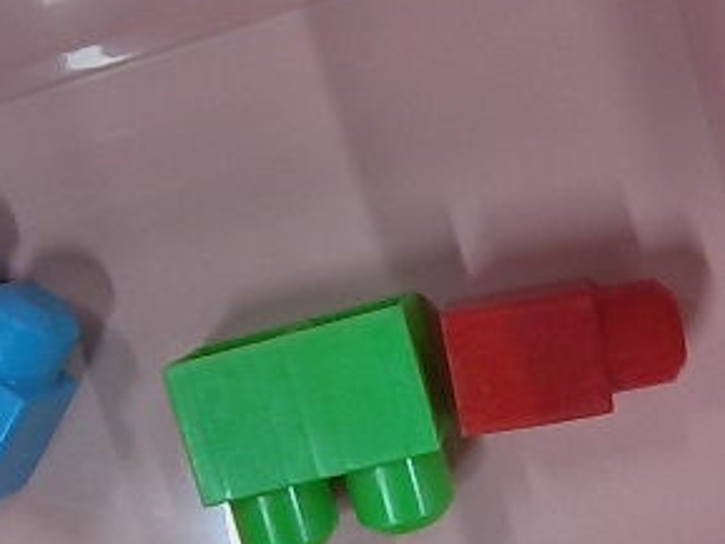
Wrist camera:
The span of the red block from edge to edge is 3 cm.
